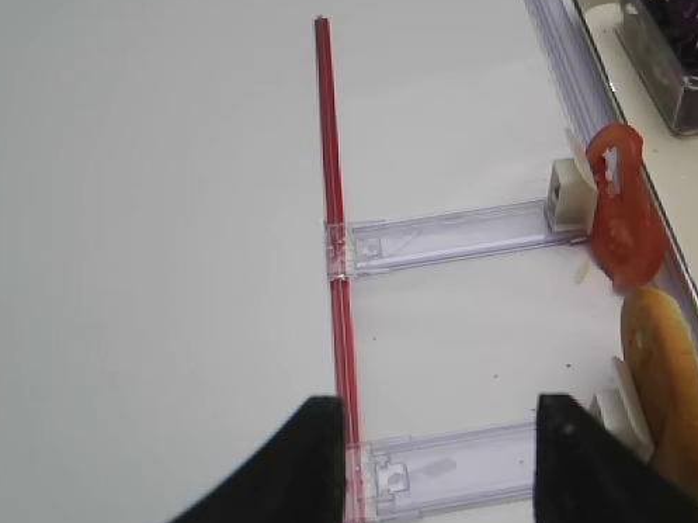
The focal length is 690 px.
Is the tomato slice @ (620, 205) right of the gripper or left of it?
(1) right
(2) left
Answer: 1
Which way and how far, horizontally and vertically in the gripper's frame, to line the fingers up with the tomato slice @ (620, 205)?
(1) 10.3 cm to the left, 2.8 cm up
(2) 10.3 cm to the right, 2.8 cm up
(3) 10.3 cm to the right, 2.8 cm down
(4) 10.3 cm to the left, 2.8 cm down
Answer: 3
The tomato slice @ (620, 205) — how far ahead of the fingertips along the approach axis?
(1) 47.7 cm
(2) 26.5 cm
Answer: 2
